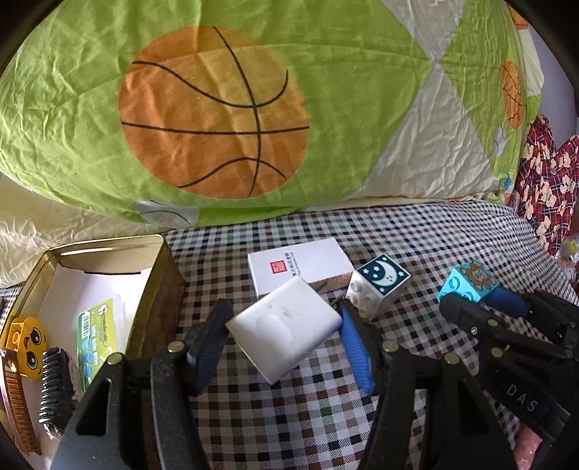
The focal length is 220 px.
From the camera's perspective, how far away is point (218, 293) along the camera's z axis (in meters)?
0.178

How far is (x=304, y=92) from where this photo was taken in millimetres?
147

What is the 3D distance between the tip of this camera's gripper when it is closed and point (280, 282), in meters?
0.026

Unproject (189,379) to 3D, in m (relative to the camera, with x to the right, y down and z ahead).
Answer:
(-0.033, 0.047, 0.064)

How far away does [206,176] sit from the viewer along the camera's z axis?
0.170m

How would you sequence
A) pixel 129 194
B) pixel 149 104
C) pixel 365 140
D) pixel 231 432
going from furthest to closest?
pixel 365 140, pixel 129 194, pixel 149 104, pixel 231 432

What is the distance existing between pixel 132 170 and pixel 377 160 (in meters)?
0.235

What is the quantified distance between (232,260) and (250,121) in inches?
4.94

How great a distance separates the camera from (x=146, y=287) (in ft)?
0.384

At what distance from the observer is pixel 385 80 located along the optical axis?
149mm

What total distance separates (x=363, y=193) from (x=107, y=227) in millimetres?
304

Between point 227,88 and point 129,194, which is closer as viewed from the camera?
point 227,88

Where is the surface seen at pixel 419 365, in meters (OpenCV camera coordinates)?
(0.053, 0.046, 0.065)

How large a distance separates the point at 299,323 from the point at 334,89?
7.10 inches

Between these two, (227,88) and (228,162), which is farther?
(228,162)

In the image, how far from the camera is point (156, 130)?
13.2 centimetres

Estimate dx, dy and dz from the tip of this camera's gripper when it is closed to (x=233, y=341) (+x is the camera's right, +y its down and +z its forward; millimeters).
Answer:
(-35, 33, 15)

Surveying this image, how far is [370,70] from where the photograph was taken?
0.462 feet

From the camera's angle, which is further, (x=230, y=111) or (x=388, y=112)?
(x=388, y=112)

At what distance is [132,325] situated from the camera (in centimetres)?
9.5

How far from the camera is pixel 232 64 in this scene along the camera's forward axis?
0.118 m

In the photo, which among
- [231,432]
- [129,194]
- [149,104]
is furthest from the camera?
[129,194]

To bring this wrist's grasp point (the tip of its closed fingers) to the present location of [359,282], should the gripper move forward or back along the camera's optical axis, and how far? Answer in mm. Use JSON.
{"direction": "forward", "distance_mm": 22}

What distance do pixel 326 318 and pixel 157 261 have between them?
117mm

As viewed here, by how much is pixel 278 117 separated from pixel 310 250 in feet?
0.366

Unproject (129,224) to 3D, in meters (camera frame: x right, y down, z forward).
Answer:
(-0.170, -0.025, 0.202)

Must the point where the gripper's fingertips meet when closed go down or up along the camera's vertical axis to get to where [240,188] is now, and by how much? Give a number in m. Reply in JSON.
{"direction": "up", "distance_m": 0.087}
